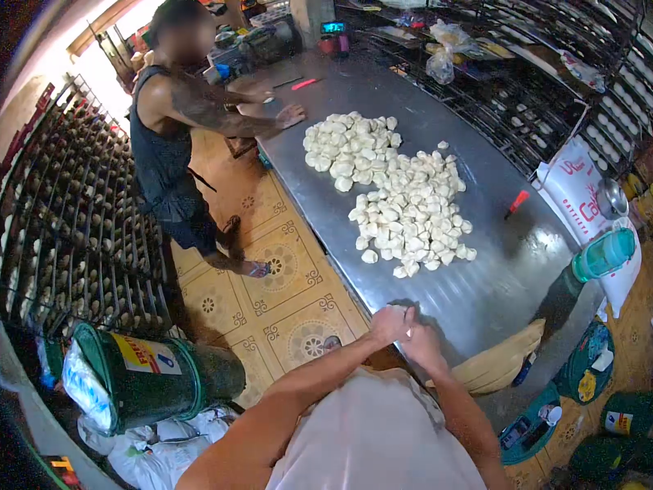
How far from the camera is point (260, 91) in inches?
43.94

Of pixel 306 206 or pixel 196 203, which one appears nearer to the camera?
pixel 306 206

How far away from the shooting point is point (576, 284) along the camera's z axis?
533mm

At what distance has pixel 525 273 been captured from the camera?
60.5 centimetres

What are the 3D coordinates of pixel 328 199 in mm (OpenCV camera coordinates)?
(5, -151, 832)

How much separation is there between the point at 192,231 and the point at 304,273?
74.2 cm

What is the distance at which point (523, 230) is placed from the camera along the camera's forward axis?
65.3cm

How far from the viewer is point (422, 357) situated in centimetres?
48.8

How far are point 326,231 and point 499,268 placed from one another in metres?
0.560

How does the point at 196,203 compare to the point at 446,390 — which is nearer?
the point at 446,390

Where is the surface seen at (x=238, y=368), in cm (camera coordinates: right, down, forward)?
(-55.9, 74.2, 133.7)

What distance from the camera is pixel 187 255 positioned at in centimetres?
179.1

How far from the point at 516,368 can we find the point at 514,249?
376 millimetres

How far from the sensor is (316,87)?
1130mm

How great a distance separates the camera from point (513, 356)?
20.06 inches

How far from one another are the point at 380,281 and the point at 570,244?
29.41 inches

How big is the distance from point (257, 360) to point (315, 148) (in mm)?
1302

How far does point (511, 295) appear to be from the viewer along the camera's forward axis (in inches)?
23.38

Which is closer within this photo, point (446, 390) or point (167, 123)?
point (446, 390)

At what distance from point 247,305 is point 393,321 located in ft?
4.162

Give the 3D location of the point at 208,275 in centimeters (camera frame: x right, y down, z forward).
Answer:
(-88.6, 22.6, 171.9)

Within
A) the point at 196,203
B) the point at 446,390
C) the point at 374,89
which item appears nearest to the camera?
the point at 446,390

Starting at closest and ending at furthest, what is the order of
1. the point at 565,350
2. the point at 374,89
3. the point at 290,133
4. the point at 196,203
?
the point at 565,350 → the point at 290,133 → the point at 374,89 → the point at 196,203
